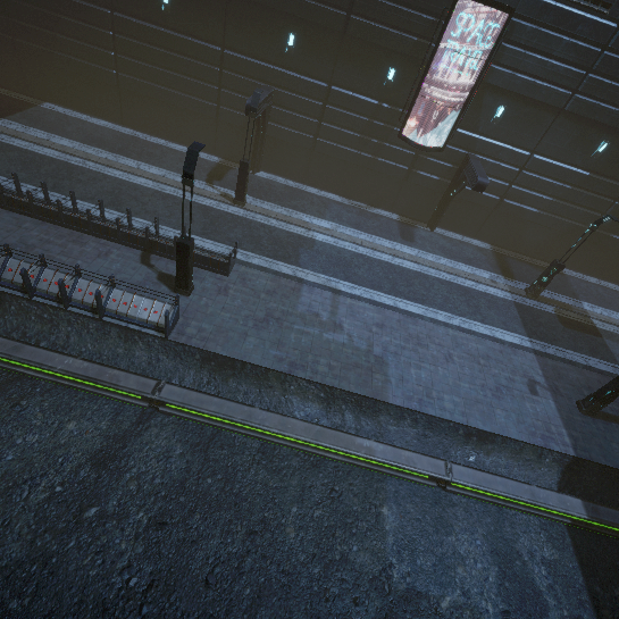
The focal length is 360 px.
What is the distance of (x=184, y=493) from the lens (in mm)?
10601

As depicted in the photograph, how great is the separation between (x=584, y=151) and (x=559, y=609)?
21.2 metres

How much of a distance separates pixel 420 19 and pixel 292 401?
18.5 m

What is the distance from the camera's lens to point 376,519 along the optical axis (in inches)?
451

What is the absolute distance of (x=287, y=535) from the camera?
34.6ft

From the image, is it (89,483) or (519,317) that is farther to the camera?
(519,317)

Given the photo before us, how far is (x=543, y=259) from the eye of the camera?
81.6 ft

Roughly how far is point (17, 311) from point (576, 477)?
21128 mm

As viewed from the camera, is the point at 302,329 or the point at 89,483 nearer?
the point at 89,483

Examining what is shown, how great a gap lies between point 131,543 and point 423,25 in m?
23.3

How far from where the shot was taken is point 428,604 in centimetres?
1029

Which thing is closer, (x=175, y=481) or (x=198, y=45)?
(x=175, y=481)

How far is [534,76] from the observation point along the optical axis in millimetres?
17820

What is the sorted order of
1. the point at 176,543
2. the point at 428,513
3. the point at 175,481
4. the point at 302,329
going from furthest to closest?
1. the point at 302,329
2. the point at 428,513
3. the point at 175,481
4. the point at 176,543

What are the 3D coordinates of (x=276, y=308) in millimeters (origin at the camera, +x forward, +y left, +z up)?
(15097, 1363, 65)

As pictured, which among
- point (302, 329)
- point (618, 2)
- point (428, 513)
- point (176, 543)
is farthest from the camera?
point (618, 2)

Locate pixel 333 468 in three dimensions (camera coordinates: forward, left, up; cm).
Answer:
(1222, -79, -526)

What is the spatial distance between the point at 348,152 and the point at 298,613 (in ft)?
69.5

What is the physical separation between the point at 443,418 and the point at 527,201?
15994 millimetres

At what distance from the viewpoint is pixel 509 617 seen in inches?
417

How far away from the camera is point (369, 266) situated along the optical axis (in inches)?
746

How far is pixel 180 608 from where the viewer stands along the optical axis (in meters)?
8.92

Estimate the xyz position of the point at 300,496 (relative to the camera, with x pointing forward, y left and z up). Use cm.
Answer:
(1135, 28, -574)
